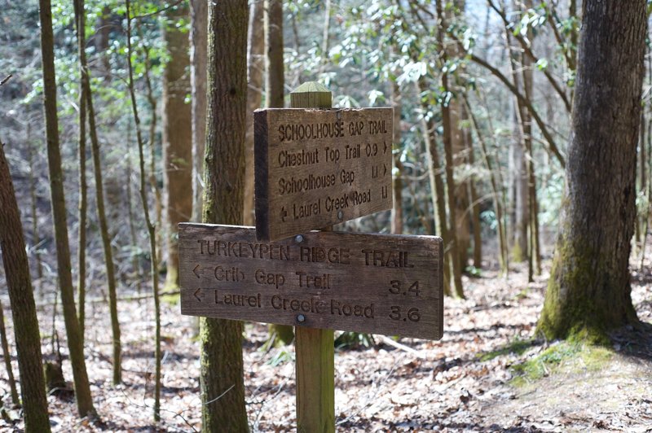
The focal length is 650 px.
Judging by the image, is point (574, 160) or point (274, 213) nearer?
point (274, 213)

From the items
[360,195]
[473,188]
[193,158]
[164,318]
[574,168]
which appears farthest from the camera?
[473,188]

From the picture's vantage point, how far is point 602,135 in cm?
566

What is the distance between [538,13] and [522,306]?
4.12 m

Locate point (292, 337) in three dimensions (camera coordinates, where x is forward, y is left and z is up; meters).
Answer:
(8.77, 0.45, -1.63)

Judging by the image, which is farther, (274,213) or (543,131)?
(543,131)

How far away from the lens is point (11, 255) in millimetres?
4387

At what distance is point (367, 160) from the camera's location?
331 centimetres

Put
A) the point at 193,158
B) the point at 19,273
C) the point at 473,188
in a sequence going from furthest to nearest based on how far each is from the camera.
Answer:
1. the point at 473,188
2. the point at 193,158
3. the point at 19,273

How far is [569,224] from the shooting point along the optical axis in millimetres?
5855

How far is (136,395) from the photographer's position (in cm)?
738

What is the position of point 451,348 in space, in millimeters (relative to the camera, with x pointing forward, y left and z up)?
(7289, -1408, -1481)

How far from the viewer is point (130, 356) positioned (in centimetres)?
951

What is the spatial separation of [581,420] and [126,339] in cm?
786

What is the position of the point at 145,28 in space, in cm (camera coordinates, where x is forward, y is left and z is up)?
(1553, 430, 450)

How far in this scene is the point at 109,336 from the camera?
1077 cm

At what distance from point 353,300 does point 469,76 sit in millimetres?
9565

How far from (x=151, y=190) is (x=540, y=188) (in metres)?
13.3

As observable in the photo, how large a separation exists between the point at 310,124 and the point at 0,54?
1289 centimetres

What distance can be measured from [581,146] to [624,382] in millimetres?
2048

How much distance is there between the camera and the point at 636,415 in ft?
14.5

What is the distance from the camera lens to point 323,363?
3178mm

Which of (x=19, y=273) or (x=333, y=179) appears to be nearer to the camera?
(x=333, y=179)
